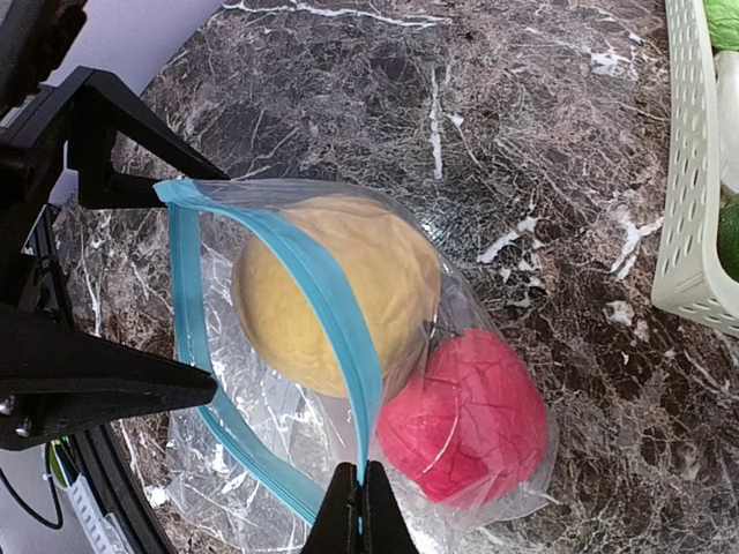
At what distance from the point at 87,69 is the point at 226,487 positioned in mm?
247

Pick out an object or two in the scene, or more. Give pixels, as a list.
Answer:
- zip-top bag (260, 433)

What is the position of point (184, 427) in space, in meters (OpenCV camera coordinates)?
(-0.123, 0.106, 0.247)

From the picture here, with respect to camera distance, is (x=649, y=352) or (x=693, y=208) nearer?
(x=693, y=208)

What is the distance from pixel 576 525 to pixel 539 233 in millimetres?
152

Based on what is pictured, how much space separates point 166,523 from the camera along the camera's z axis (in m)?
0.239

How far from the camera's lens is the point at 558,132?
0.196m

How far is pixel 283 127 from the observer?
0.274 m

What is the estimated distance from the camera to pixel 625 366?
0.159 metres

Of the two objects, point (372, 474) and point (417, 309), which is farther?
point (417, 309)

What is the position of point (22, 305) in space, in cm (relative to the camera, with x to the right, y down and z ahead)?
(-12.2, 1.0, 10.8)

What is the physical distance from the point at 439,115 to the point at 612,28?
5.71 inches

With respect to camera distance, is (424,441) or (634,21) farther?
(634,21)

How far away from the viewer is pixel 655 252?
0.536 feet

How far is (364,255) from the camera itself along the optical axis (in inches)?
4.61

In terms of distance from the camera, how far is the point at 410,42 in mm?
250

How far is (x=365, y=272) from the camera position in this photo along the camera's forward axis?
0.371ft

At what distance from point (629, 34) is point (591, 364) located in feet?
0.716
